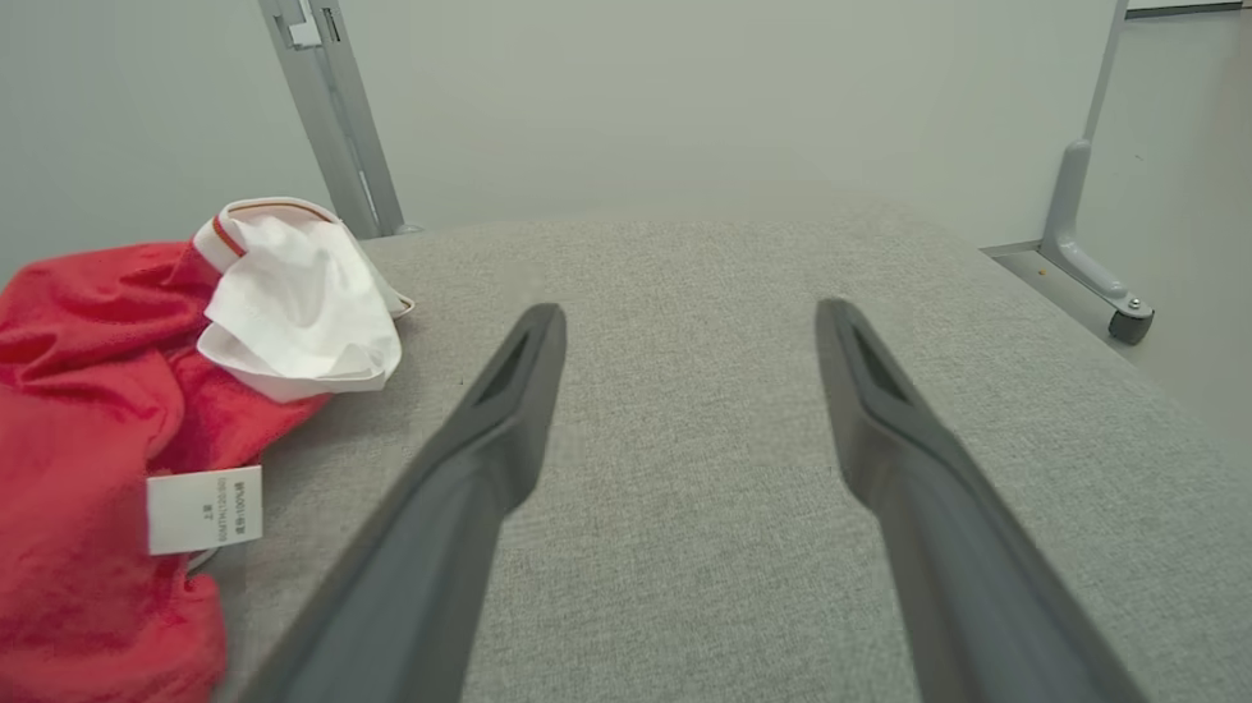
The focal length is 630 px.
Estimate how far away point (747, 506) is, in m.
0.243
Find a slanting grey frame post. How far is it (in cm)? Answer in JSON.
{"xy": [317, 65], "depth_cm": 69.5}
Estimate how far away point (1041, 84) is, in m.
0.871
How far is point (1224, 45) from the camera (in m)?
2.404
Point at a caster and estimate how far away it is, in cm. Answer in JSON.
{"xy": [1131, 327], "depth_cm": 89.6}
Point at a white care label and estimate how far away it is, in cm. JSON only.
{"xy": [203, 506], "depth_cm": 19.8}
